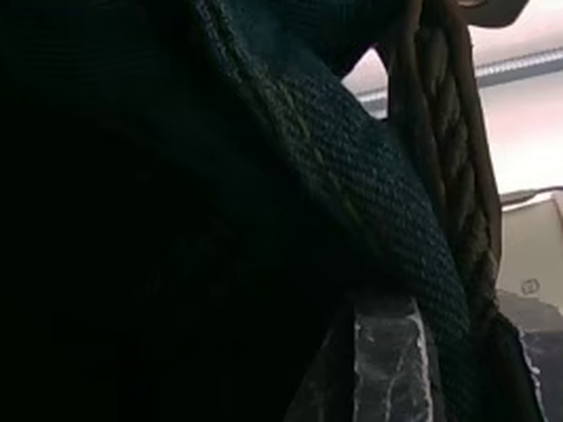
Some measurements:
When the spot at (249, 296) and the spot at (441, 288) are compared by camera distance, the farther is the spot at (249, 296).
The Euclidean distance from the spot at (424, 91) to the spot at (262, 30) measures 20mm.
Along the camera's viewing axis, the spot at (424, 91) is 94mm out.
The spot at (262, 30) has a depth from the camera of 87mm.
In camera coordinates, the spot at (216, 138) has a depth of 91mm.
From the viewpoint of this photo, the spot at (521, 307) is 84mm away.
In camera coordinates, the spot at (230, 144) has a depth of 90mm.
